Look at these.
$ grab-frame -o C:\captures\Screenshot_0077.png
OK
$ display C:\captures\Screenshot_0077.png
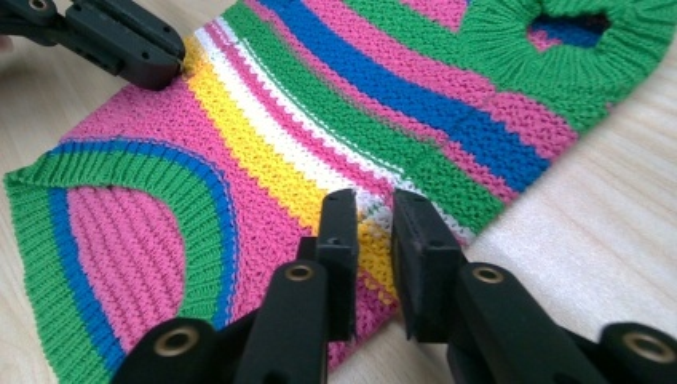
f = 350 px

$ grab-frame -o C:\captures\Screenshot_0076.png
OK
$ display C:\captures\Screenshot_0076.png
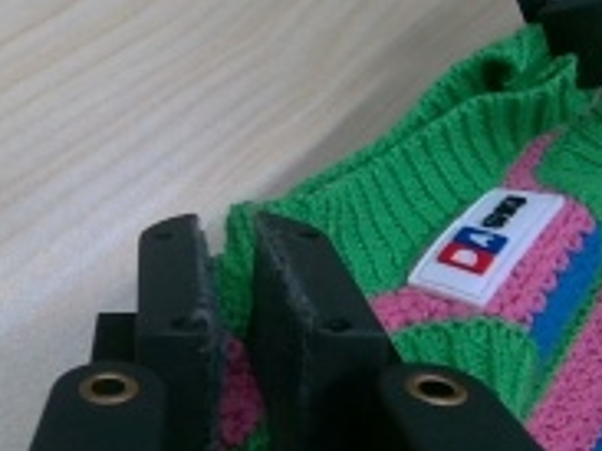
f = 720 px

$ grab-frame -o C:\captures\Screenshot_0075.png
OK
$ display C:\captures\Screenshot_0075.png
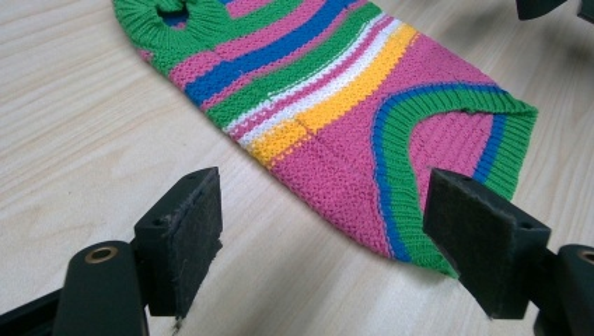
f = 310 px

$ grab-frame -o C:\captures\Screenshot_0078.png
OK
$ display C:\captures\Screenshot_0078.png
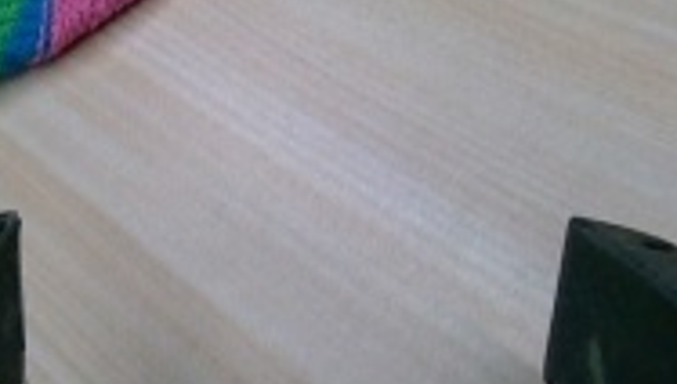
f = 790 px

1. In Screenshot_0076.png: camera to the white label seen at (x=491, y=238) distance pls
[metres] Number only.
0.124
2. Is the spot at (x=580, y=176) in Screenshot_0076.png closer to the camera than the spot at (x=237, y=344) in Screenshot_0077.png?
No
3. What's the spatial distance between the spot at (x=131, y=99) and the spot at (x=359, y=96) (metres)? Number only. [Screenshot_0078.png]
0.045
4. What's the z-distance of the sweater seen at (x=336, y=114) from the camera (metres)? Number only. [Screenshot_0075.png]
0.172
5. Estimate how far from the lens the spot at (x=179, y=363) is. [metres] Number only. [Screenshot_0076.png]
0.077
